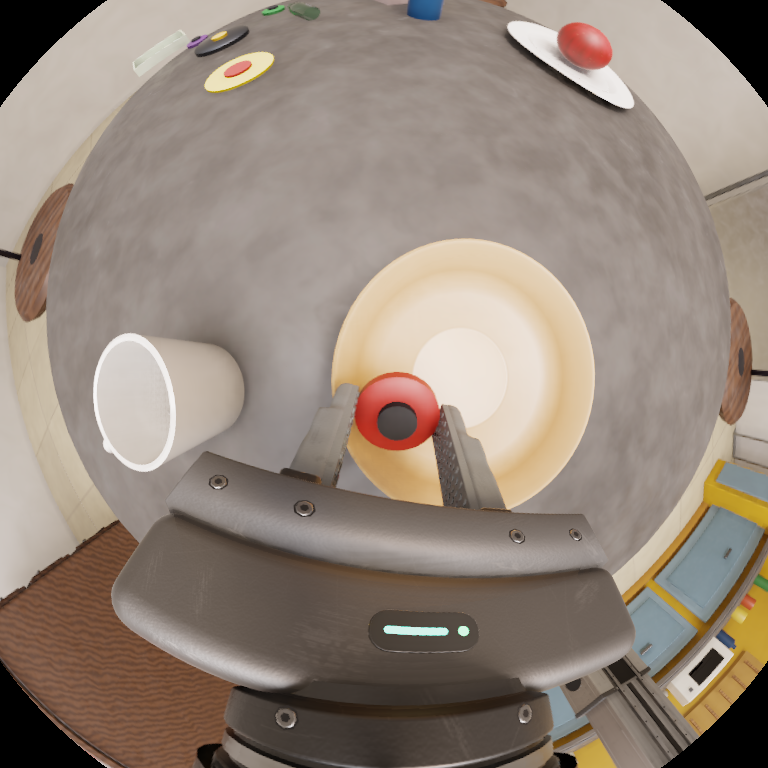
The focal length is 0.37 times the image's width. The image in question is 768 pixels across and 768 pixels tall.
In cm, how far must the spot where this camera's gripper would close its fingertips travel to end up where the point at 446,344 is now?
8.1

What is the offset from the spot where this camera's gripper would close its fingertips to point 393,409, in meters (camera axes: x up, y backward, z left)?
(0.002, 0.017, 0.002)

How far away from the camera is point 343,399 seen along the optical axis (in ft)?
0.421

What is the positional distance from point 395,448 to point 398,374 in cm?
4.2

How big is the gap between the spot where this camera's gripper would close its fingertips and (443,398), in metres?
0.070

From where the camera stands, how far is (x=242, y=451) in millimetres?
216

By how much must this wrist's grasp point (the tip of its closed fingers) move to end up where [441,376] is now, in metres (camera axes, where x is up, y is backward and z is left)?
(0.020, -0.057, -0.036)

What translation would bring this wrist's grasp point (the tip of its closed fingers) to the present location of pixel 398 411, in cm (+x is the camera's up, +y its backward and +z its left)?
(0.1, 1.6, 0.0)

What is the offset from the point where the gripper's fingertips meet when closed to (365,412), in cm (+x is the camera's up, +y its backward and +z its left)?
(0.0, 1.0, 1.6)

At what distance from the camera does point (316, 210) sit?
202mm

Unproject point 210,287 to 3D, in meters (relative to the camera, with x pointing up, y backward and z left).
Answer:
(0.083, -0.204, 0.149)

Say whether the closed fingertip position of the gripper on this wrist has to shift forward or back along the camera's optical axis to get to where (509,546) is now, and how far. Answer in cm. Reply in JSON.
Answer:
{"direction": "back", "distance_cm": 9.8}

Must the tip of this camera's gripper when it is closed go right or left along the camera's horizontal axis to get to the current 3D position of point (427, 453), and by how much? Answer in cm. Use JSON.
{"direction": "right", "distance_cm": 2.5}

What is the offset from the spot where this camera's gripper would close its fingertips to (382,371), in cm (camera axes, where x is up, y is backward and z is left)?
(2.3, -4.7, 0.8)

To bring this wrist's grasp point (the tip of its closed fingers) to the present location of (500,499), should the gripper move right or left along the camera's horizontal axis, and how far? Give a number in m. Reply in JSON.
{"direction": "right", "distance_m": 0.033}

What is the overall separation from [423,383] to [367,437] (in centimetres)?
4.2

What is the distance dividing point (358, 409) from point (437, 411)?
40 millimetres

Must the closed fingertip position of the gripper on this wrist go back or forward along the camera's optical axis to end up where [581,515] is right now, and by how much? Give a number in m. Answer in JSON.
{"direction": "back", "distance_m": 0.086}

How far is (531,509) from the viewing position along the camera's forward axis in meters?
0.229

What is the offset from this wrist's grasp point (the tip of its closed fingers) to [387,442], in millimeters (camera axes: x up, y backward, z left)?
(-17, 2, 5)
